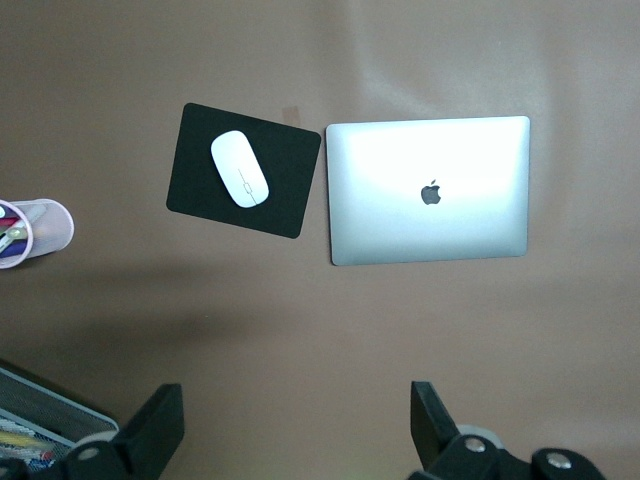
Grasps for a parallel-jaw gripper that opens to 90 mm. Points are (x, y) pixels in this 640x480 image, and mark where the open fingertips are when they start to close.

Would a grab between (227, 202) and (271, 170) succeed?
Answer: Yes

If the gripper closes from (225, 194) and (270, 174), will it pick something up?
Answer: Yes

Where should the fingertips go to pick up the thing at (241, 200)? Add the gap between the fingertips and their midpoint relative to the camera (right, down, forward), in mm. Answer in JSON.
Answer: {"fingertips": [[217, 179], [264, 158]], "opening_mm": 76, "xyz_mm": [-122, -111, 574]}

